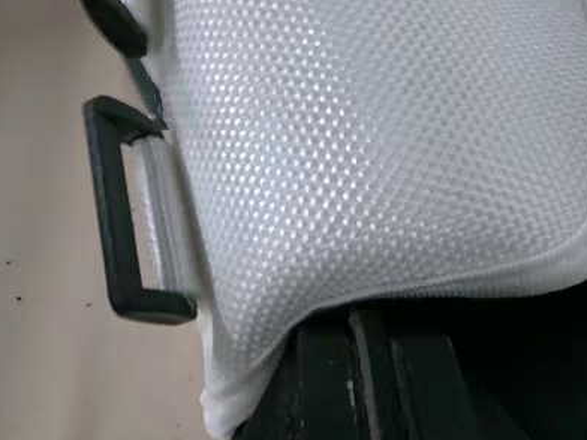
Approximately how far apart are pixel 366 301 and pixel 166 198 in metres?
0.038

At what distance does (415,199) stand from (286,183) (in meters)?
0.016

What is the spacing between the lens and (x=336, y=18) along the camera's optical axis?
0.083 meters

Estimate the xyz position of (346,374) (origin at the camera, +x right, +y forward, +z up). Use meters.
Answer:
(0.006, 0.064, -0.017)

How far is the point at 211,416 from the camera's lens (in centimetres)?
9.4

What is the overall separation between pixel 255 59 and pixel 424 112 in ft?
0.084

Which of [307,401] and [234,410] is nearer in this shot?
[307,401]

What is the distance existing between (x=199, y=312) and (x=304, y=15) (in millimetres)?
46

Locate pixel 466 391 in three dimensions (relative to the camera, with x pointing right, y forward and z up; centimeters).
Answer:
(1.9, 6.2, -1.9)

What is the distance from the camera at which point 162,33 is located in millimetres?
100

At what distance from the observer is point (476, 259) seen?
7.1 centimetres

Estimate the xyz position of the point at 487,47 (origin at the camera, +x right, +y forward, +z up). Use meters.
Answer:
(0.027, 0.083, 0.024)

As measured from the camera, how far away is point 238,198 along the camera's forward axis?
8.1cm

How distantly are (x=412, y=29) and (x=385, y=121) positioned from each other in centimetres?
1.7

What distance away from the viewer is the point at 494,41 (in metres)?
0.084

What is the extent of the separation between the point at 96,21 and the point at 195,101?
0.94 inches

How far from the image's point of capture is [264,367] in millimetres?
80

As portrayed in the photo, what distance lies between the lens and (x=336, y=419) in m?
0.059

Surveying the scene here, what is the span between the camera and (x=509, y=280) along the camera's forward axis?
0.243 feet

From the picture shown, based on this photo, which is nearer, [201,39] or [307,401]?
[307,401]
